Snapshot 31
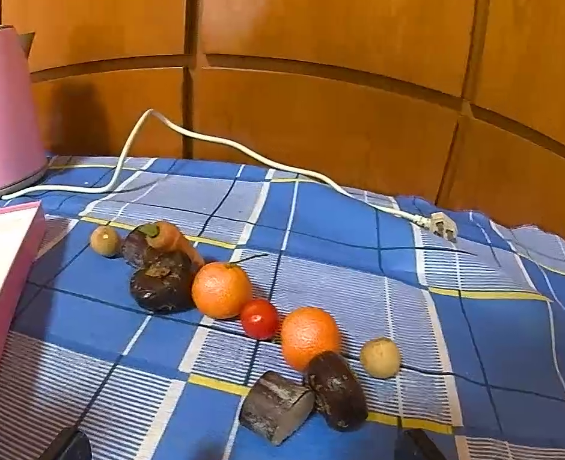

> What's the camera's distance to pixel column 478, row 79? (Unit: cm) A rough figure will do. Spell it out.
Forty-four centimetres.
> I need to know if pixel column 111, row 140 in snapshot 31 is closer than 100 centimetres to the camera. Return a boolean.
True
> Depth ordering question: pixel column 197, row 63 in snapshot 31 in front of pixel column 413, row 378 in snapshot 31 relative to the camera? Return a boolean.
False
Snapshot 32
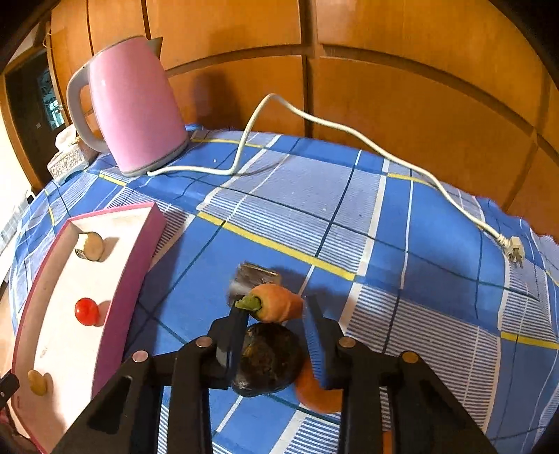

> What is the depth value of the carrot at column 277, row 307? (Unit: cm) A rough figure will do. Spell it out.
Eleven centimetres.
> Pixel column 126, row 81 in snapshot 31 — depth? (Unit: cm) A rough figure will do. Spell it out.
Fifty centimetres.
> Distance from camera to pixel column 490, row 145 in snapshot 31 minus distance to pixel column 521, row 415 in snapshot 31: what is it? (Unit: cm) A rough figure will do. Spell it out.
Twenty-eight centimetres.
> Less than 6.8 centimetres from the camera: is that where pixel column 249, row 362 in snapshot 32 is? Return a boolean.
False
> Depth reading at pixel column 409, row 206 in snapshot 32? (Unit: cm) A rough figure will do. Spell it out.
Twenty centimetres.
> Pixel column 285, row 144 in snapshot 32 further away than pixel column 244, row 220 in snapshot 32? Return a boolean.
True
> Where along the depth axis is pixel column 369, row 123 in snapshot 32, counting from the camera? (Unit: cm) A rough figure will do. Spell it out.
Twenty-seven centimetres.
